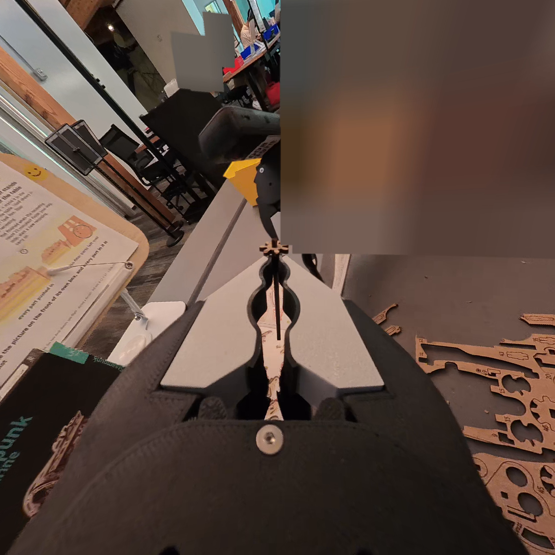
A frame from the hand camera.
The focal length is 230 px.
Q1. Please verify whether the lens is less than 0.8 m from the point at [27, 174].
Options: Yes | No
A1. Yes

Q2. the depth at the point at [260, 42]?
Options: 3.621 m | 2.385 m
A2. 3.621 m

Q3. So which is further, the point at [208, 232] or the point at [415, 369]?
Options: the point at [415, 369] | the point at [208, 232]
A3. the point at [208, 232]

